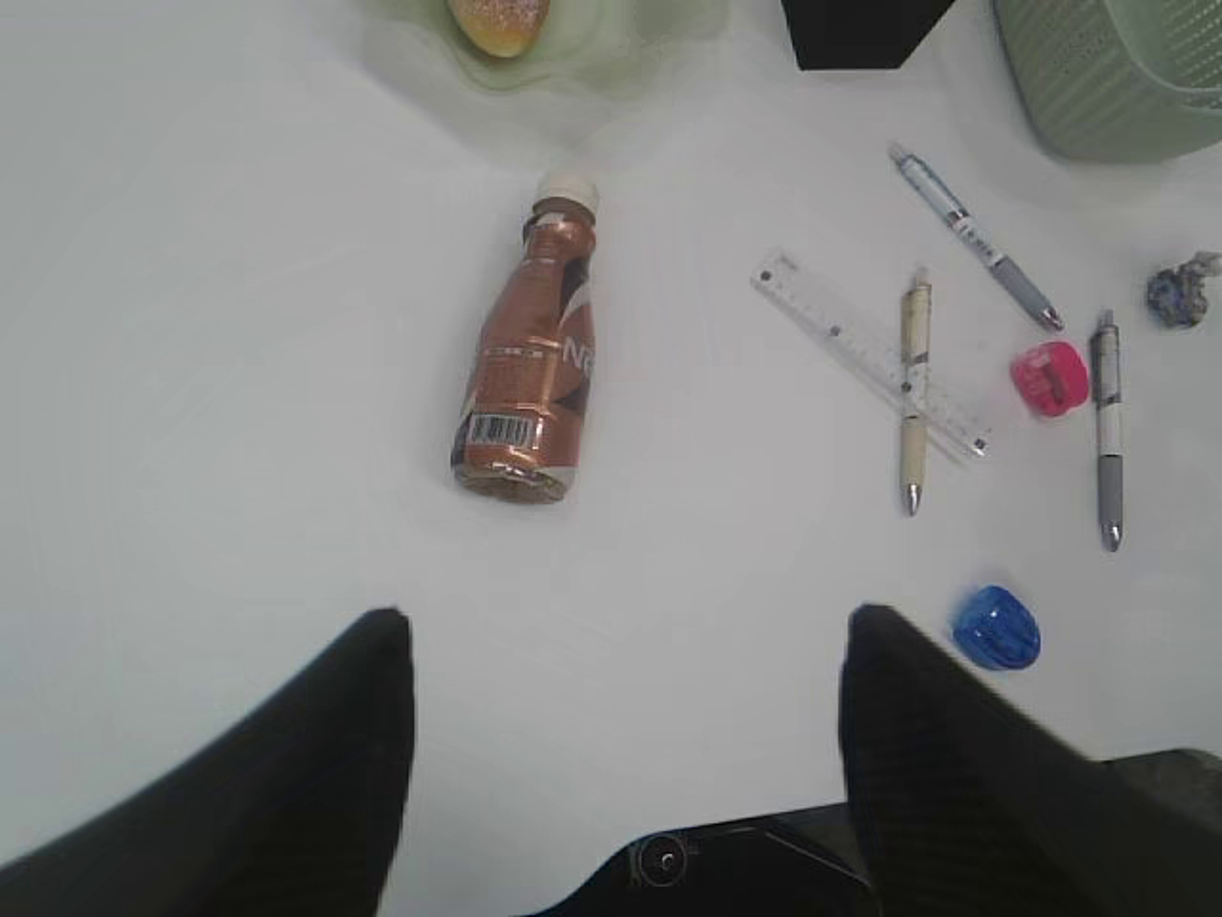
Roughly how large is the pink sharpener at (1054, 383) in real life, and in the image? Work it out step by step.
Physical span ≈ 3.8 cm
Opposite edges: (1037, 349), (1068, 410)
Span in pixels = √((1068 - 1037)² + (410 - 349)²) = 68 px
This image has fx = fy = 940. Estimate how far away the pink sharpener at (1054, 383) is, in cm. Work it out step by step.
Depth = focal length · physical span / span in pixels = 940 · 3.8 / 68 = 52.5 cm
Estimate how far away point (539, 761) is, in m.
0.43
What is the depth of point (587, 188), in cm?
47.3
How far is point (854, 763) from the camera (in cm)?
11.5
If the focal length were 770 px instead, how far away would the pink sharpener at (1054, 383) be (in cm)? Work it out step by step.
Depth = focal length · physical span / span in pixels = 770 · 3.8 / 68 = 43.0 cm
